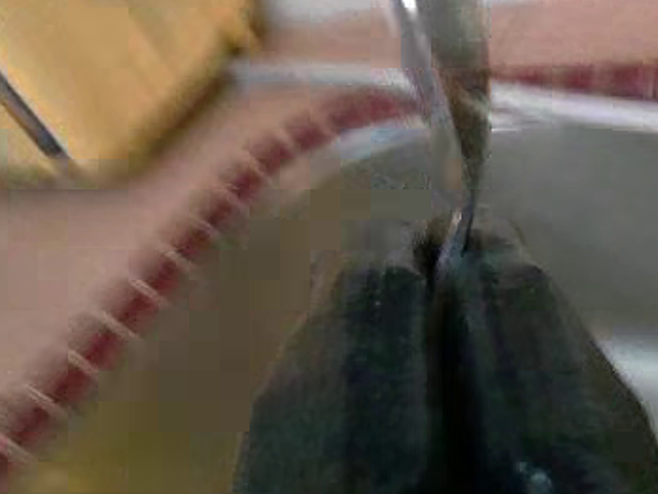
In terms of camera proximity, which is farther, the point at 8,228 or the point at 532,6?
the point at 8,228

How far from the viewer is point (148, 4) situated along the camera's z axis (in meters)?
0.371

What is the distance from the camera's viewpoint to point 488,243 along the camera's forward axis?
80 millimetres

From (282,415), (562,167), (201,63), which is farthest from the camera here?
(201,63)

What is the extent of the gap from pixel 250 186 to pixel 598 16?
17.4 cm

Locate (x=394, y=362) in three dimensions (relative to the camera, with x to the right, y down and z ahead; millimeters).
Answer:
(5, 10, 64)

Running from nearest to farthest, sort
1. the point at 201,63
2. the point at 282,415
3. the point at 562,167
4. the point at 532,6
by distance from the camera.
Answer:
the point at 282,415 → the point at 562,167 → the point at 532,6 → the point at 201,63

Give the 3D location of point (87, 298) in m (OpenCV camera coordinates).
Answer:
(-0.103, 0.022, 0.333)

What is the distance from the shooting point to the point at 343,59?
400 mm

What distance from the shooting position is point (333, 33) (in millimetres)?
426

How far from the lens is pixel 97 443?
302mm

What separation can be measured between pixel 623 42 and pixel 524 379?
277 mm

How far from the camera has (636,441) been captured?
0.061 metres

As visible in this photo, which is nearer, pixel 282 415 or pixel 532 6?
pixel 282 415

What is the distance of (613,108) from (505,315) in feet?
0.740

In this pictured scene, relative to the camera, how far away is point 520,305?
0.229 feet

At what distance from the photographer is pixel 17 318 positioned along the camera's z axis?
344mm

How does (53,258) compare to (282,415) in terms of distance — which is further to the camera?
(53,258)

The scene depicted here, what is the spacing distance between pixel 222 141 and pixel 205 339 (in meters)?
0.111

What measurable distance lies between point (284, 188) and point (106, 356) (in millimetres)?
106

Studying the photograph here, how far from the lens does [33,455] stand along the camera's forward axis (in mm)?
285

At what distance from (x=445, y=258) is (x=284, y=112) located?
31.7 cm

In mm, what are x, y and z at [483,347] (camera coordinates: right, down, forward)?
(13, 9, 66)
